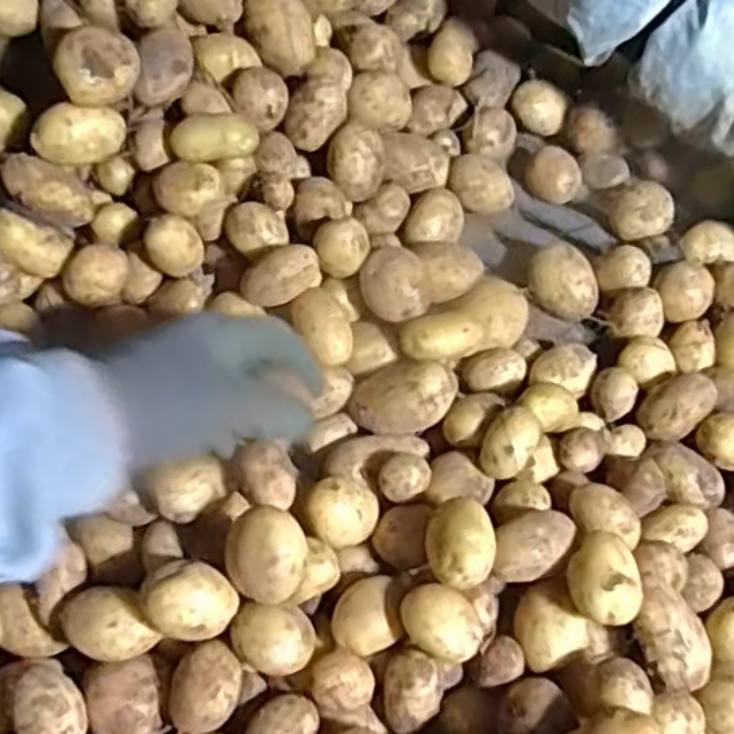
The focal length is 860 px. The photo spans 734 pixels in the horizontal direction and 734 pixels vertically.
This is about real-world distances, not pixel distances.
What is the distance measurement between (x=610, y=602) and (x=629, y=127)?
1.394 ft

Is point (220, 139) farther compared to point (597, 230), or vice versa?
point (597, 230)

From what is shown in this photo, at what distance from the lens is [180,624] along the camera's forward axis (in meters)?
0.46

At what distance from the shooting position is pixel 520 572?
0.49m

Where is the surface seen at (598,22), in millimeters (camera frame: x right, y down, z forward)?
(161, -239, 591)

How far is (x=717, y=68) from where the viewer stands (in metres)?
0.57

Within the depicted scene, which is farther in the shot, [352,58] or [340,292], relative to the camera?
[352,58]

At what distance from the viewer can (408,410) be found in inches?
22.00

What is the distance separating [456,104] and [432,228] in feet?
0.43

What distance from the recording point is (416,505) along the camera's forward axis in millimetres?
536

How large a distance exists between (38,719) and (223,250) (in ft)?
1.06

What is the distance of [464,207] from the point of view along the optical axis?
0.66m

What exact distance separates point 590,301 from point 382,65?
9.65 inches

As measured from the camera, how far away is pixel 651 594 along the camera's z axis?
485 millimetres

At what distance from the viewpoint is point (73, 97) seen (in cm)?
57.0

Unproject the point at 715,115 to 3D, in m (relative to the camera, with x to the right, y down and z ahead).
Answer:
(0.246, -0.177, 0.593)

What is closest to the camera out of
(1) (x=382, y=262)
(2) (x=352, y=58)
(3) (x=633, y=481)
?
(3) (x=633, y=481)

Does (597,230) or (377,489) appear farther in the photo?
(597,230)

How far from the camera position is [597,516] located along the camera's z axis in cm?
51.0

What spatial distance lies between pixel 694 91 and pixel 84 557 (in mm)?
502

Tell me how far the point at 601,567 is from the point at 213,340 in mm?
248

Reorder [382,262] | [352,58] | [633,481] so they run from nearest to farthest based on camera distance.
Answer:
[633,481] → [382,262] → [352,58]

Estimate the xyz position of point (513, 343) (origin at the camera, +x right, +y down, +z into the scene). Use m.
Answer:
(0.107, -0.017, 0.618)
